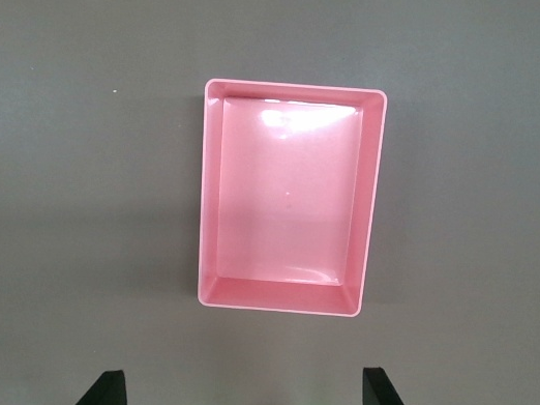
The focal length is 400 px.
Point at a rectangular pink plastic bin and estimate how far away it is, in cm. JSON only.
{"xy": [291, 160], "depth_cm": 64.4}
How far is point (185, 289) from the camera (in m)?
0.697
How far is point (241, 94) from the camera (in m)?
0.604
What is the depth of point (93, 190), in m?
0.663
